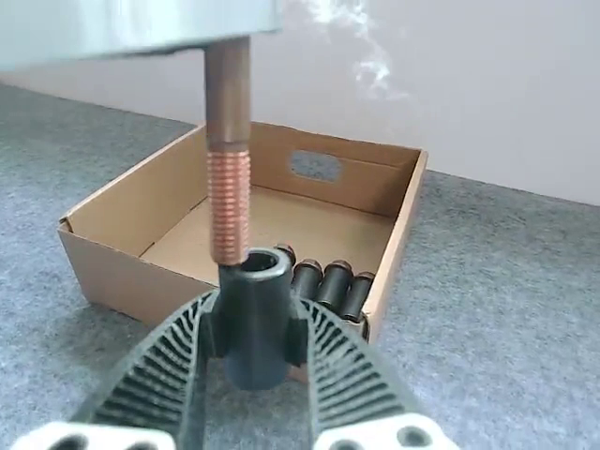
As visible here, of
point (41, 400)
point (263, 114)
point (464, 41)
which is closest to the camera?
point (41, 400)

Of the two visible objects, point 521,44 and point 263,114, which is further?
point 263,114

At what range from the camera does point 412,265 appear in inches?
12.48

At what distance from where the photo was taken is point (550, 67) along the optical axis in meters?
0.35

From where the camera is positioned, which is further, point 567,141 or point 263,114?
point 263,114

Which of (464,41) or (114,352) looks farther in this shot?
(464,41)

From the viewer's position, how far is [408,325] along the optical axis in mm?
269

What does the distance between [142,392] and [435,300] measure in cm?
23.5

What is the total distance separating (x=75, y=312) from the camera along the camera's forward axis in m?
0.28

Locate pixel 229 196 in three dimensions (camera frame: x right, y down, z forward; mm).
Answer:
(-17, -6, 94)

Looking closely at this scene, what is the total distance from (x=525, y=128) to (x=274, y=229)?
0.803ft

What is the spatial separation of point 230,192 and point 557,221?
0.35m

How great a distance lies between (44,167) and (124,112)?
0.17 metres

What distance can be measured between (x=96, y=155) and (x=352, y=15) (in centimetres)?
30.9

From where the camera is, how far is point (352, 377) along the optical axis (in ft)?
0.30

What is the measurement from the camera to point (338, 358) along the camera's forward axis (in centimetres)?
9.6

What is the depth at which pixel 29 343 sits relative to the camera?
0.25 meters

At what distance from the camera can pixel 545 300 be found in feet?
0.94

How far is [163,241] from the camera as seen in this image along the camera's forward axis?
334mm

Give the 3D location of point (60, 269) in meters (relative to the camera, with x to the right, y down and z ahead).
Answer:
(-0.180, 0.033, 0.310)

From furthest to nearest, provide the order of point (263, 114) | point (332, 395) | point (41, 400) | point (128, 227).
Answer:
1. point (263, 114)
2. point (128, 227)
3. point (41, 400)
4. point (332, 395)

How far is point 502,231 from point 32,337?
346mm

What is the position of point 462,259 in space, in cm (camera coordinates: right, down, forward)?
(11.7, 2.6, 31.9)
